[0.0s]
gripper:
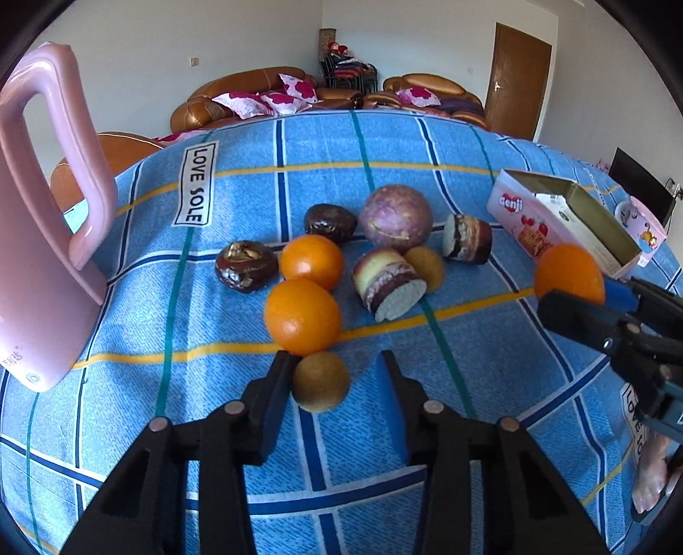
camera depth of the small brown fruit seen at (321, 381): 10.2cm
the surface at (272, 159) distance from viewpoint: 21.0cm
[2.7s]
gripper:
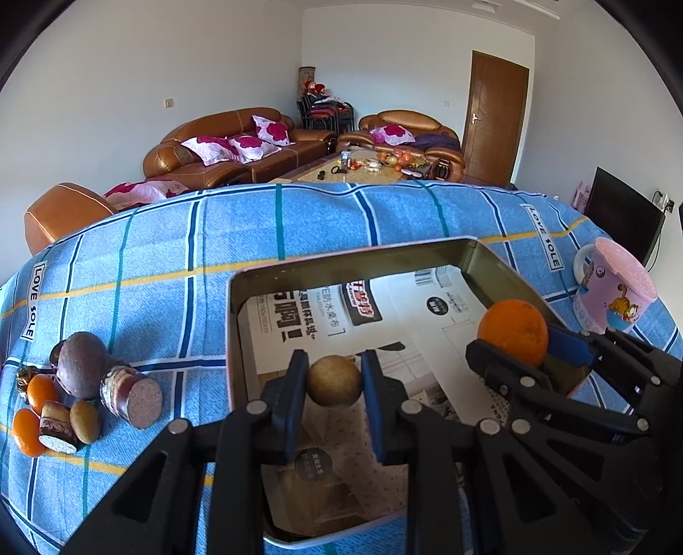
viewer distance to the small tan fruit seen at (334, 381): 10.2cm
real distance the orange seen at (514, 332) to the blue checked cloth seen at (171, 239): 26.1cm
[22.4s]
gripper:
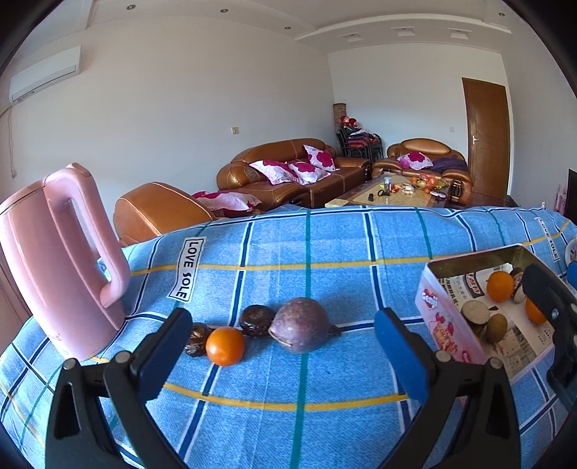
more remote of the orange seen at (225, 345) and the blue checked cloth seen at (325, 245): the blue checked cloth
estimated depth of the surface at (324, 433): 11.0cm
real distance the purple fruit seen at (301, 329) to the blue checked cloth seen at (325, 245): 12.7cm
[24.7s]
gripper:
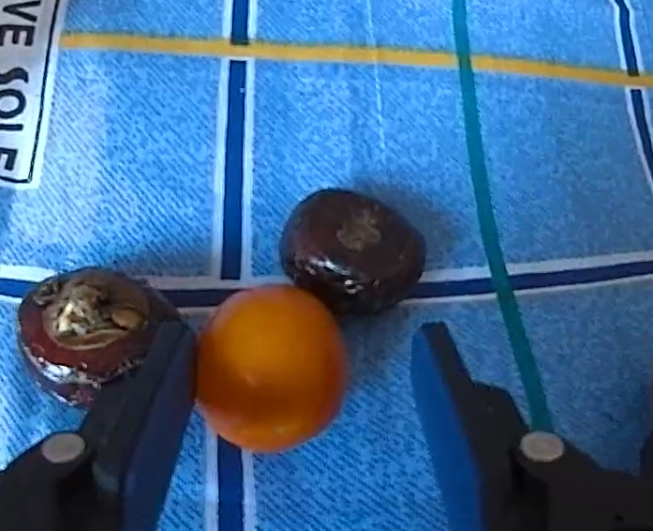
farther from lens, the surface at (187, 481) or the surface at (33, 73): the surface at (33, 73)
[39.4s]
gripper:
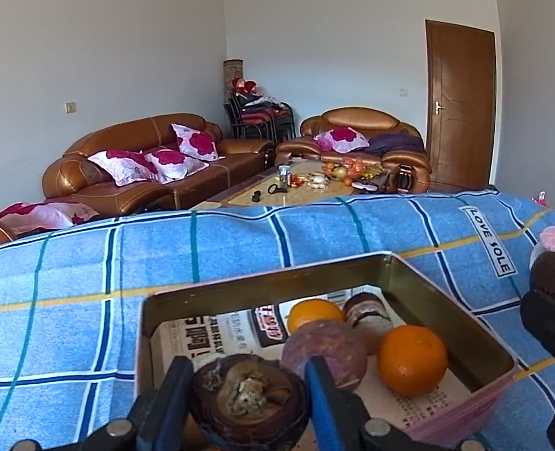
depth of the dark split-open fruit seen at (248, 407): 8.6cm
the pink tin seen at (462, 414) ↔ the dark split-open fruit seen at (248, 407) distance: 11.0cm
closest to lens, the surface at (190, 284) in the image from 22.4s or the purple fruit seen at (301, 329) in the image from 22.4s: the purple fruit seen at (301, 329) in the image from 22.4s
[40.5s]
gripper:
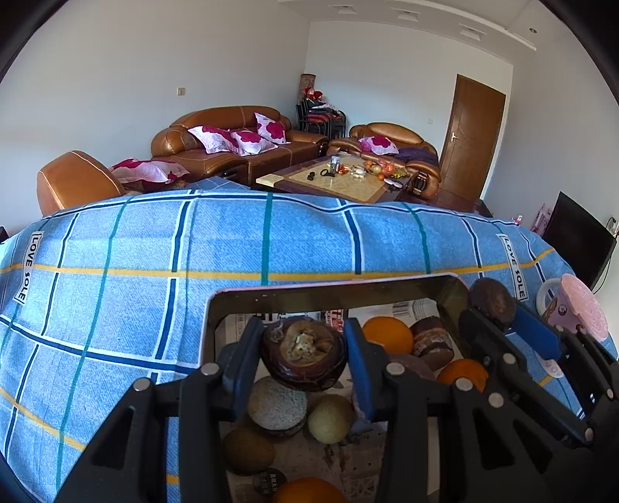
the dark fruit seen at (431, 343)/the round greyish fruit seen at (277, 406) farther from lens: the dark fruit
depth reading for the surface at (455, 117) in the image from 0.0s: 229.2cm
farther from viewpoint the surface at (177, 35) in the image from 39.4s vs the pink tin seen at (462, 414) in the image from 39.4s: the surface at (177, 35) in the image from 39.4s
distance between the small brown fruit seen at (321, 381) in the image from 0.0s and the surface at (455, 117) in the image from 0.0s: 331.9cm
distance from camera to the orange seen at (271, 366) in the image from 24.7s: 11.2cm
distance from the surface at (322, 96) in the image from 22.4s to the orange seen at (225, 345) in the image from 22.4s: 438.1cm
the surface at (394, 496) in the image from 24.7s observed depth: 12.6cm
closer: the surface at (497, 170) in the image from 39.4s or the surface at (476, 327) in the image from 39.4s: the surface at (476, 327) in the image from 39.4s
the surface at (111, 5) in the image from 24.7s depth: 16.7cm
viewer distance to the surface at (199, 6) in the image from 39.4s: 345.3cm
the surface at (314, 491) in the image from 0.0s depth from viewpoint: 8.5cm
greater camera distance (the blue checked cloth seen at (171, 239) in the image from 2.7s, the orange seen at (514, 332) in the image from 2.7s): the blue checked cloth
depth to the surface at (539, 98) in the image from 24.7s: 19.4cm
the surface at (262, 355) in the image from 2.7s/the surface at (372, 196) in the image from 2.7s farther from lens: the surface at (372, 196) in the image from 2.7s
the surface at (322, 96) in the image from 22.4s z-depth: 337.6cm
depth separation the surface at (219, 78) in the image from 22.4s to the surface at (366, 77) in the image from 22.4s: 107.6cm
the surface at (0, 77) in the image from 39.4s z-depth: 152.2cm
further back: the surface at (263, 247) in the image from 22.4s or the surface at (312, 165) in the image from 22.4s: the surface at (312, 165) in the image from 22.4s
